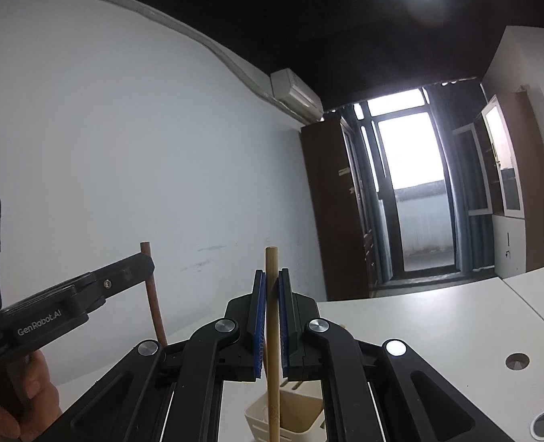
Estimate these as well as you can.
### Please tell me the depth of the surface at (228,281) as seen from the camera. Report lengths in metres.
1.22

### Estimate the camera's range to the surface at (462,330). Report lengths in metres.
0.41

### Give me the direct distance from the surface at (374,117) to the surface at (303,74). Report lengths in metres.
1.14

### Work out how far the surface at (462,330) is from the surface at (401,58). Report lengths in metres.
2.81

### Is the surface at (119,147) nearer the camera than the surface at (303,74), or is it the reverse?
surface at (119,147)

